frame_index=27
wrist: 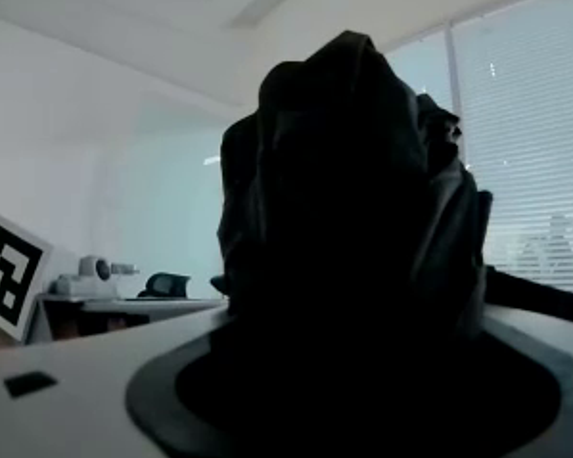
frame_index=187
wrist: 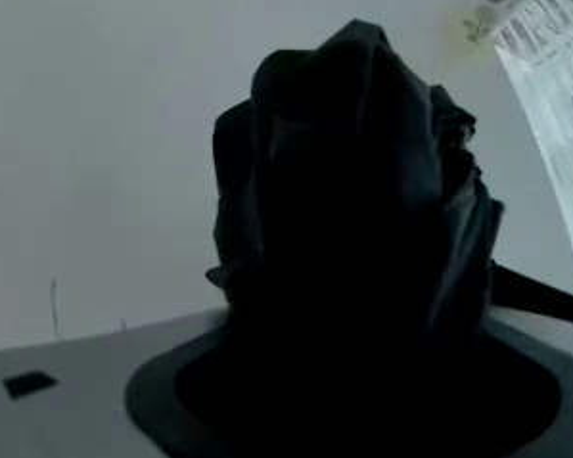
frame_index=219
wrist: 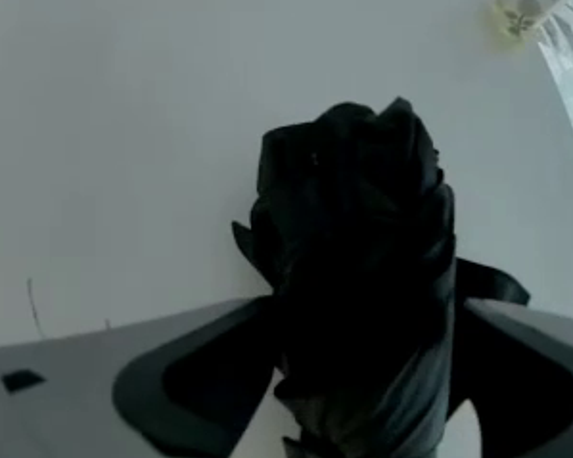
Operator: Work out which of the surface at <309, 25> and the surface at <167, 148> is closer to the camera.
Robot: the surface at <167, 148>
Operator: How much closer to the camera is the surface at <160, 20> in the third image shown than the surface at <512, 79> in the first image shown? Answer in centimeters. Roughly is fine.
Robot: 57 centimeters
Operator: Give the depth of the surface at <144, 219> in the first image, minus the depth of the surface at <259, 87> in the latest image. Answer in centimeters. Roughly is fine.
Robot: 206 centimeters
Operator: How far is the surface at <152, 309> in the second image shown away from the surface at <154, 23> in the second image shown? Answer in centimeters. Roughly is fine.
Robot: approx. 22 centimeters
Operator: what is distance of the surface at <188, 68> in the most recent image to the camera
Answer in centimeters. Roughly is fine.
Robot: approx. 21 centimeters
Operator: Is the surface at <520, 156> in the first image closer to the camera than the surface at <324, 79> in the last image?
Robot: no
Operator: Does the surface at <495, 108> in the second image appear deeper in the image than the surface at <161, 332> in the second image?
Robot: yes
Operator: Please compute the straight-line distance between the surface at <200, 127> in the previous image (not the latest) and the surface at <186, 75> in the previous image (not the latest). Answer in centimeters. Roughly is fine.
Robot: approx. 5 centimeters
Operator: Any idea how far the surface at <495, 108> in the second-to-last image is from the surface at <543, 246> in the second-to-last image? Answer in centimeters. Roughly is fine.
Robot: approx. 19 centimeters
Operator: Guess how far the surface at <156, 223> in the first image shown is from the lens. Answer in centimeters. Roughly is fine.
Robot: approx. 232 centimeters
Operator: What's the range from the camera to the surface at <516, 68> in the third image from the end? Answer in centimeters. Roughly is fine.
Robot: approx. 77 centimeters
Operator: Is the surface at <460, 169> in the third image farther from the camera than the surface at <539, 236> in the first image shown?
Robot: no
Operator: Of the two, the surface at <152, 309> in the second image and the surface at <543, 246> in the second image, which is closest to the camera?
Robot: the surface at <152, 309> in the second image
